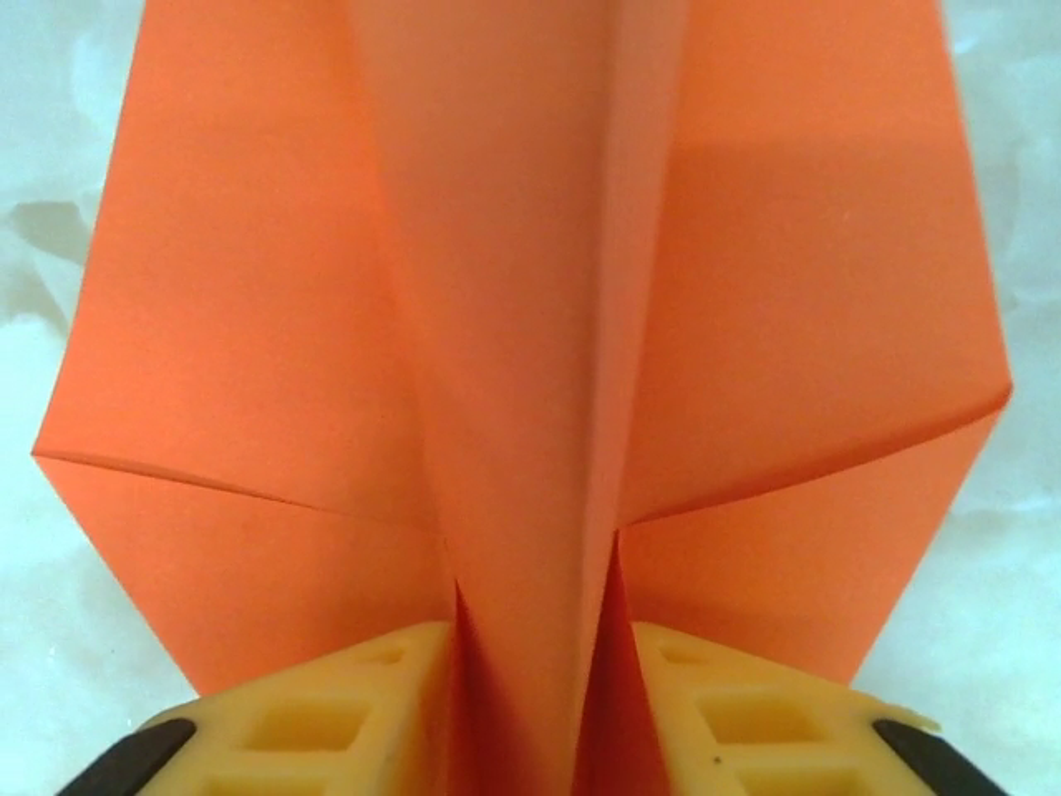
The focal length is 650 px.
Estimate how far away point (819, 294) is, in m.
0.09
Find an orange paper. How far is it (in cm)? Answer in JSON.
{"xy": [469, 289], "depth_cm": 8.5}
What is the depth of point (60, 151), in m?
0.09
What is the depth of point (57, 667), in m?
0.09
